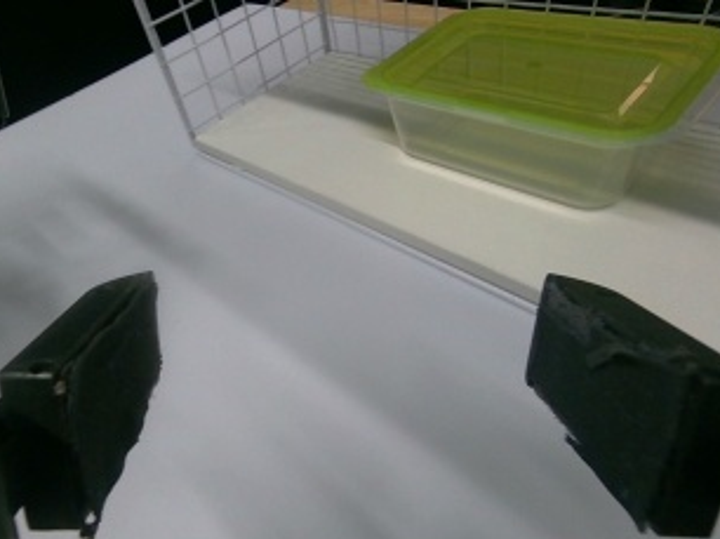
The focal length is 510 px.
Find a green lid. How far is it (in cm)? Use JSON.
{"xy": [601, 78], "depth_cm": 27.4}
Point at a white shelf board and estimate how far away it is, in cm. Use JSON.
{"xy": [688, 248], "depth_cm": 22.2}
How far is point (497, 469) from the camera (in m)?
0.188
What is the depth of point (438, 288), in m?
0.255
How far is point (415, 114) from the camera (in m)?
0.281
